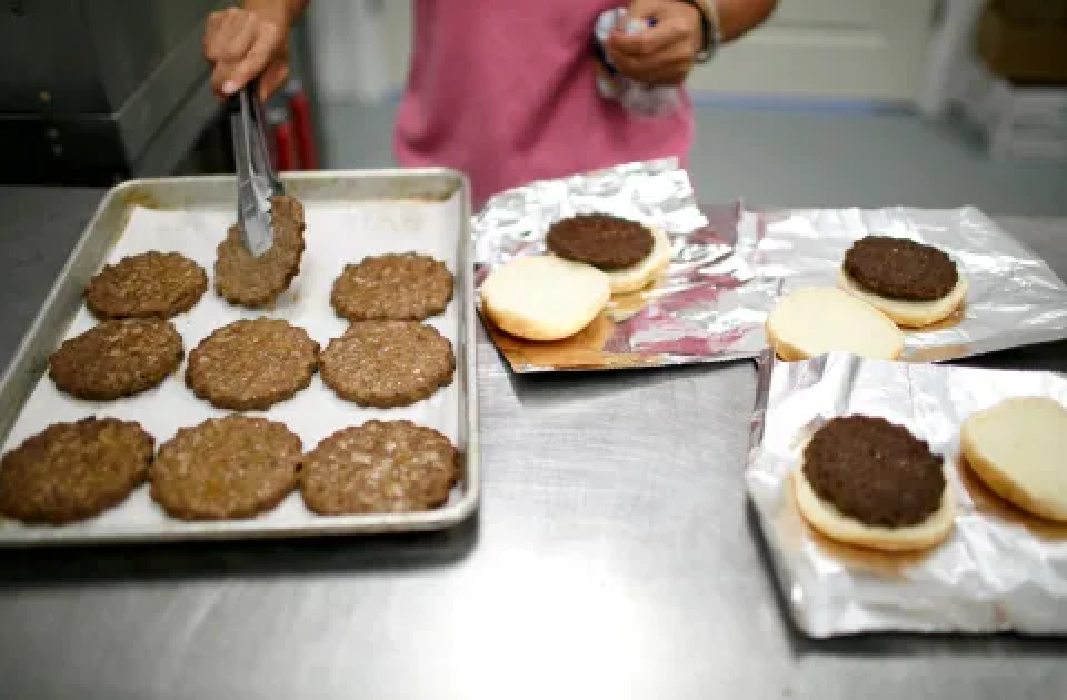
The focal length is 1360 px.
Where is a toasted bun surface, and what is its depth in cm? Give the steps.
Pixel: (870, 532)
Endpoints: (796, 505), (948, 536)
Size in pixels = √((948 − 796)² + (536 − 505)²) = 155 px
True size ≈ 10.0 cm
Depth = focal length × true size ÷ size in pixels = 1360 × 10.0 ÷ 155 = 87.7 cm
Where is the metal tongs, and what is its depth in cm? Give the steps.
Pixel: (254, 172)
Endpoints: (245, 87), (261, 254)
Size in pixels = √((261 − 245)² + (254 − 87)²) = 168 px
True size ≈ 13.6 cm
Depth = focal length × true size ÷ size in pixels = 1360 × 13.6 ÷ 168 = 110.1 cm
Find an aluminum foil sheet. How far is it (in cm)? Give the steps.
Pixel: (639, 316)
Endpoints: (476, 216), (761, 321)
Size in pixels = √((761 − 476)² + (321 − 216)²) = 304 px
True size ≈ 25.5 cm
Depth = focal length × true size ÷ size in pixels = 1360 × 25.5 ÷ 304 = 114.1 cm
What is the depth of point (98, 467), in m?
0.93
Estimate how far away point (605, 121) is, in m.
1.28
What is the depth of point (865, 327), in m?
1.05
